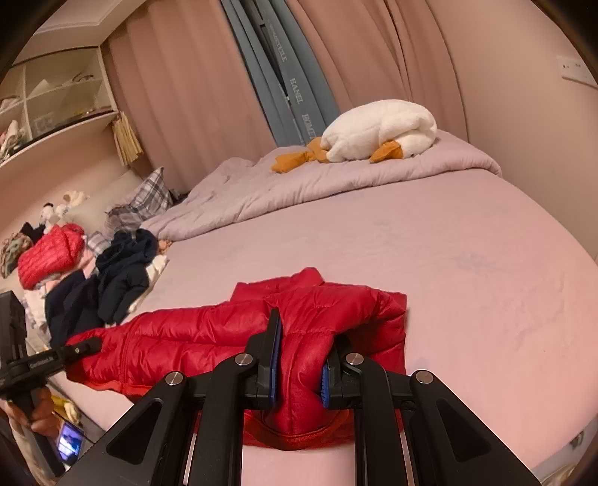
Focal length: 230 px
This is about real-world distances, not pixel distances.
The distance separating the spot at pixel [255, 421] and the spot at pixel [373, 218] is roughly 56.7 centimeters.
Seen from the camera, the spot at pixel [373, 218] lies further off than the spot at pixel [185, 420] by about 51.9 centimeters.
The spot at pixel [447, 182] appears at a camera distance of 58.5 centimeters.
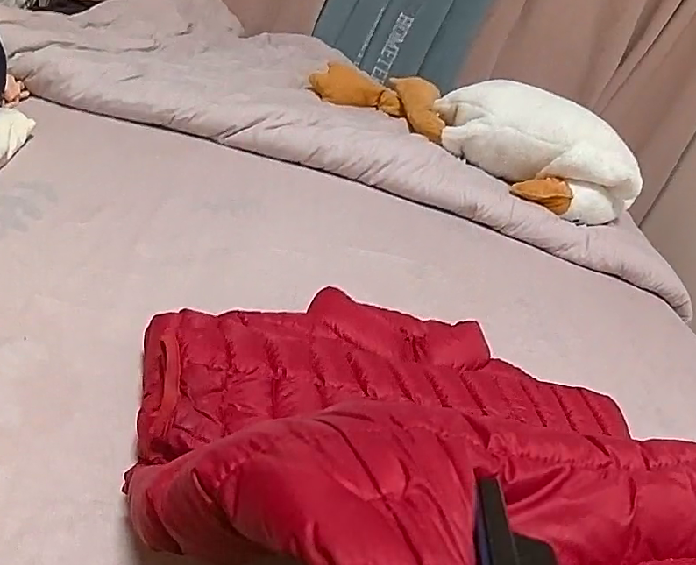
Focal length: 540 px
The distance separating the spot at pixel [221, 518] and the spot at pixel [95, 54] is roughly 99.8 centimeters.
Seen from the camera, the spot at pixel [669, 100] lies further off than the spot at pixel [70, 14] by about 46.5 centimeters.
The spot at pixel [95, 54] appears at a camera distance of 86.1 centimeters.
